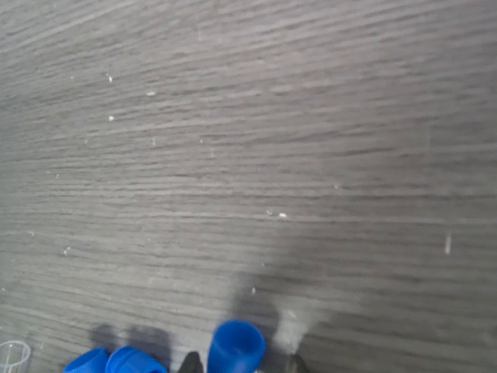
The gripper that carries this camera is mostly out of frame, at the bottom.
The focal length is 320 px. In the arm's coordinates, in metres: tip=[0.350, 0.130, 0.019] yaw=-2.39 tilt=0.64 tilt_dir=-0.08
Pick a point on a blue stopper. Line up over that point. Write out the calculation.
Blue stopper: pixel (239, 344)
Going straight down, the gripper lands at: (267, 355)
Error right in the picture: about -0.002 m
Error up in the picture: about 0.009 m
Picture right, in the arm's axes = (cos(yaw), sin(yaw)) = (cos(-2.39), sin(-2.39)) = (-0.731, -0.683)
Picture up, in the arm's axes = (-sin(yaw), cos(yaw)) = (0.683, -0.731)
Move = error right * picture right + error up * picture up = -0.002 * (-0.731, -0.683) + 0.009 * (0.683, -0.731) = (0.008, -0.005) m
Goal = tip + move = (0.350, 0.130) + (0.008, -0.005) = (0.358, 0.125) m
Length of the move = sqrt(0.008^2 + (-0.005)^2) = 0.009 m
Lined up before moving (within 0.02 m)? 0.009 < 0.02, so yes
